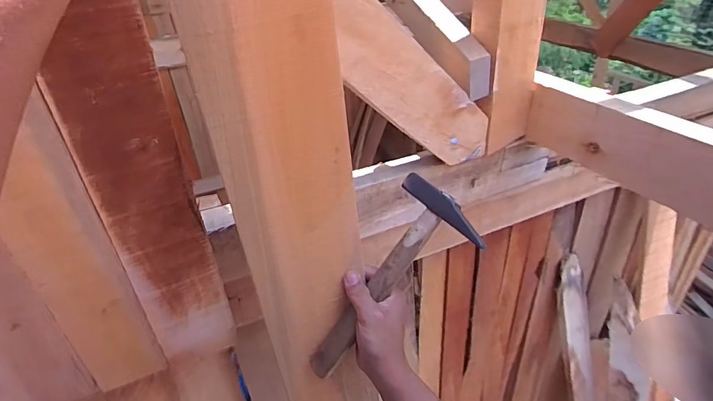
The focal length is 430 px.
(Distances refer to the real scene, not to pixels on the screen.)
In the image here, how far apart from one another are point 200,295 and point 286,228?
171 mm

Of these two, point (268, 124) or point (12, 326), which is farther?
point (12, 326)

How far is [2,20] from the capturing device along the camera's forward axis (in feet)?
0.656

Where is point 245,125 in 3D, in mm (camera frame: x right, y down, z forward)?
(-92, -63, 358)

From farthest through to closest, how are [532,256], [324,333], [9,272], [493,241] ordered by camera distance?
[532,256], [493,241], [324,333], [9,272]

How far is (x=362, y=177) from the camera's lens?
0.568 metres

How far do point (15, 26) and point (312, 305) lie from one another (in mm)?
357

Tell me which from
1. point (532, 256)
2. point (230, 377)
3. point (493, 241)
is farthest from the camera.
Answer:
point (532, 256)

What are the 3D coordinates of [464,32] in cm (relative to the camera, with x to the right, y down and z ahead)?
(13.9, -21.4, 55.0)

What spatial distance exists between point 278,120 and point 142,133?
0.429ft

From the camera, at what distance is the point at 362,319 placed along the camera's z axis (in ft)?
1.504

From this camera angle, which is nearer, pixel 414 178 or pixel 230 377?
pixel 414 178

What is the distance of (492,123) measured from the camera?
23.32 inches

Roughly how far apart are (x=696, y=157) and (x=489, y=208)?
30.4 cm

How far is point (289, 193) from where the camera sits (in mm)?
404

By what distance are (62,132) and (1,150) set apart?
150 mm

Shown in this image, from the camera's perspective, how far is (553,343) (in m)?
1.040

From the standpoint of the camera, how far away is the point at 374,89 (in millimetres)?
488

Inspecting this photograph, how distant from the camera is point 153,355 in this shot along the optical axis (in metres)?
0.526

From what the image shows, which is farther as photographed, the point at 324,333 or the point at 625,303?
the point at 625,303

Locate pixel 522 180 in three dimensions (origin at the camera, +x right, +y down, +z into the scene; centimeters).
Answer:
(27.2, -3.3, 70.5)

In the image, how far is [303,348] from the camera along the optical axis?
0.500 m

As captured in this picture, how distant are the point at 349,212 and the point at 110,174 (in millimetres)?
225
